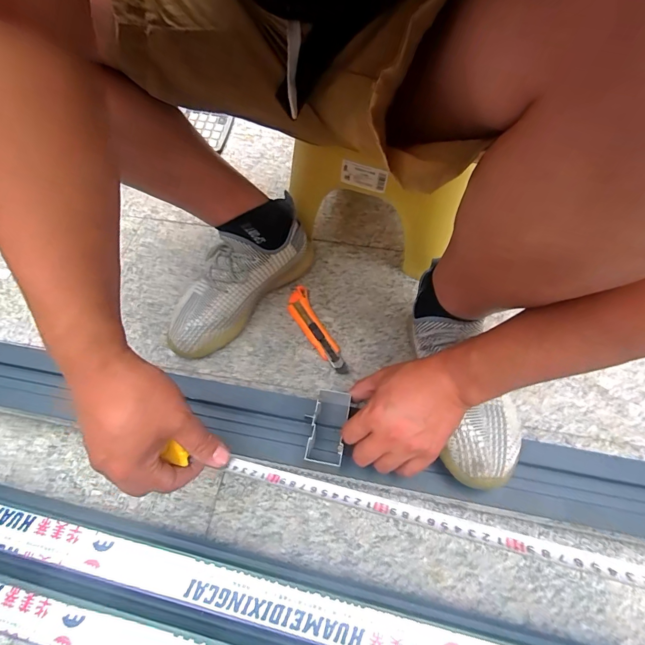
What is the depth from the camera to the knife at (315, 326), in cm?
59.7
